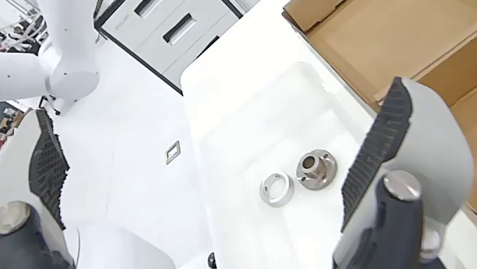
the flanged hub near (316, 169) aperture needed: 55 millimeters.
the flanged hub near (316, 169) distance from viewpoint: 422 millimeters.
